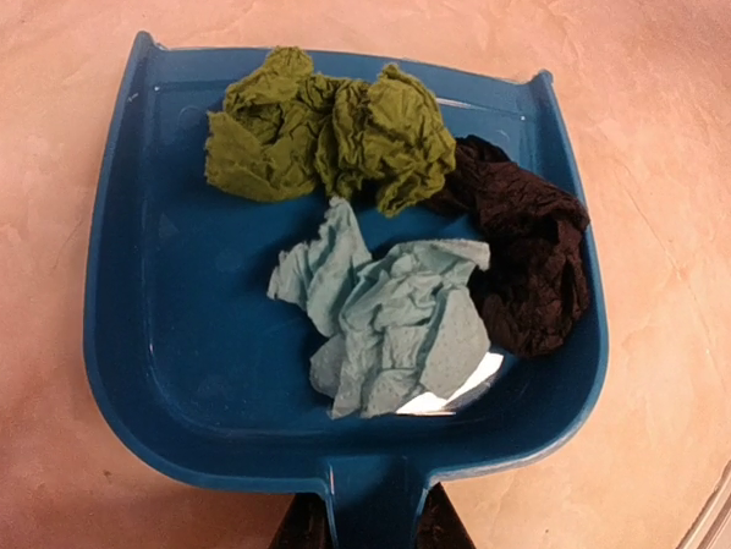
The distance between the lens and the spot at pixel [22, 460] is 8.2cm.
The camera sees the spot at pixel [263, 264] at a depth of 10.5cm.
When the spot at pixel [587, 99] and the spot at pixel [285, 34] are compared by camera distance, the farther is the spot at pixel [587, 99].
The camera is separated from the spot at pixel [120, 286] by 8.8cm.
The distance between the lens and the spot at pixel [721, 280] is 14.5cm.
